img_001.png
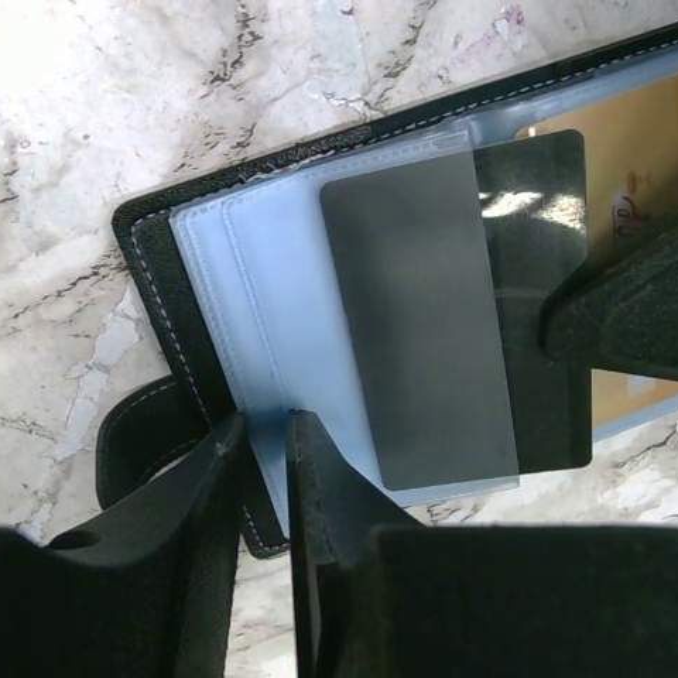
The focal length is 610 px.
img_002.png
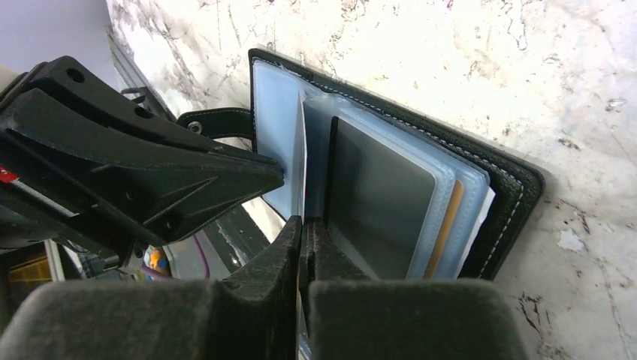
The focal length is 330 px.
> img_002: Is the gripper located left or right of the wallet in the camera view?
Left
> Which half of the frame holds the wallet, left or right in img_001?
Left
